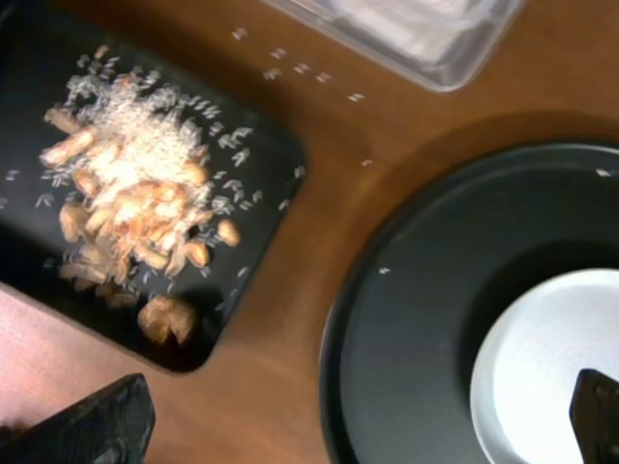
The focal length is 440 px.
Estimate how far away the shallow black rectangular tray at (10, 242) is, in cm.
32.1
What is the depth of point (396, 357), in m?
0.34
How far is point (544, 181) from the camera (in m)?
0.33
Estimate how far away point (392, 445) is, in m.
0.34
